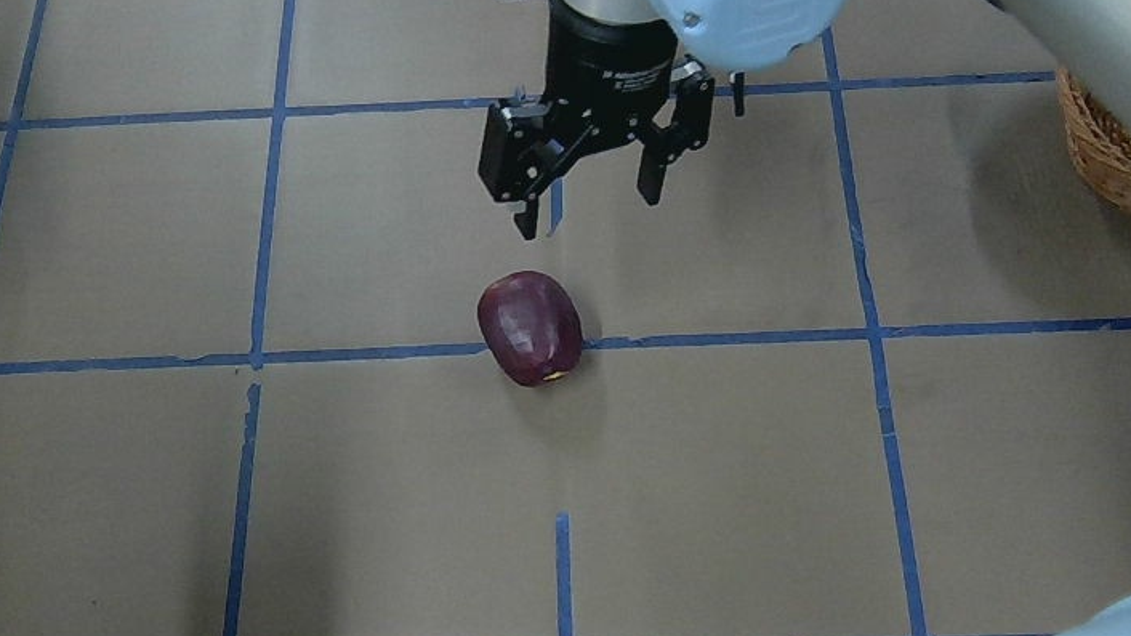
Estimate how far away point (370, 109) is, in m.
0.988
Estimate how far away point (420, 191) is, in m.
0.950
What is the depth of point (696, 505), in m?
0.828
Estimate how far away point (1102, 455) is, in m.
0.829
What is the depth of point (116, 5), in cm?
105.2
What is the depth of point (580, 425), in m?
0.856
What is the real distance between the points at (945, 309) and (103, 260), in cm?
68.9
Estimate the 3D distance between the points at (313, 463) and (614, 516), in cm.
23.4
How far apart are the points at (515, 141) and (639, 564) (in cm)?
32.6
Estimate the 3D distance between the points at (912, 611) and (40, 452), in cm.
66.3
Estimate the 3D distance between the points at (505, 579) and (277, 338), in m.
0.273
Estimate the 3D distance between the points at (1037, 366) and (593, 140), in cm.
41.9
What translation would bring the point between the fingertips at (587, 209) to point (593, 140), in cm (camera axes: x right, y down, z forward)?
0.0, -3.1, -7.9
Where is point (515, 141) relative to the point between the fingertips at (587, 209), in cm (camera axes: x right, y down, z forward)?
-4.7, -2.7, -9.5
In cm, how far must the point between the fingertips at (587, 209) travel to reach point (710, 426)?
20.4
